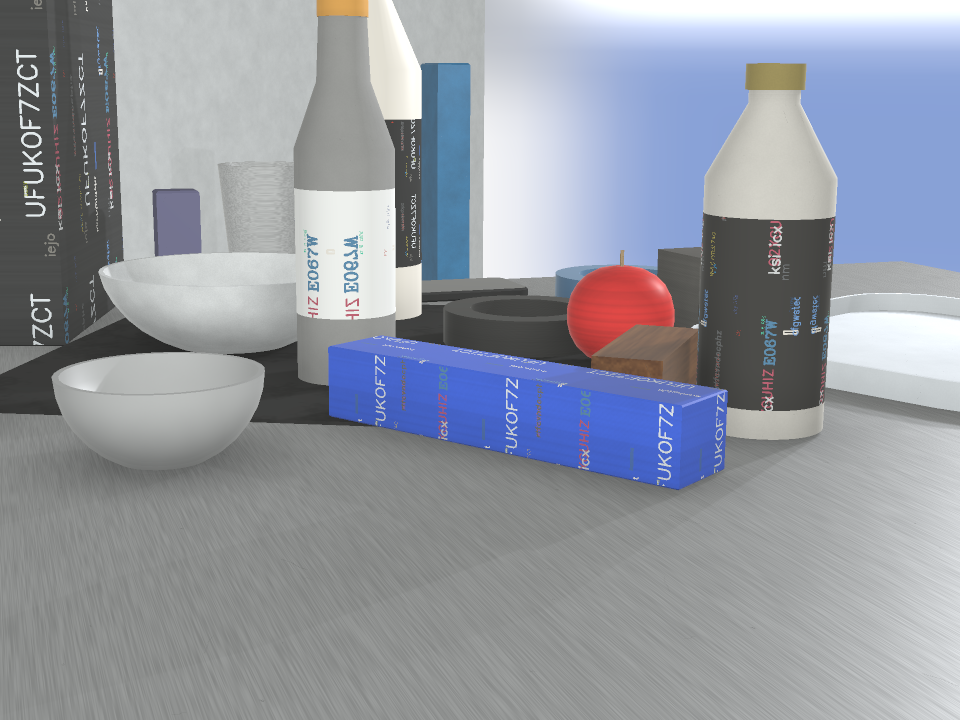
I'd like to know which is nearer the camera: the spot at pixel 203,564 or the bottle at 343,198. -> The spot at pixel 203,564
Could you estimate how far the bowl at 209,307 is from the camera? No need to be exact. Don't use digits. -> Eighty-four centimetres
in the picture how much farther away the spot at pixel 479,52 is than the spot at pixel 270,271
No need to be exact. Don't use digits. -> Four hundred ninety centimetres
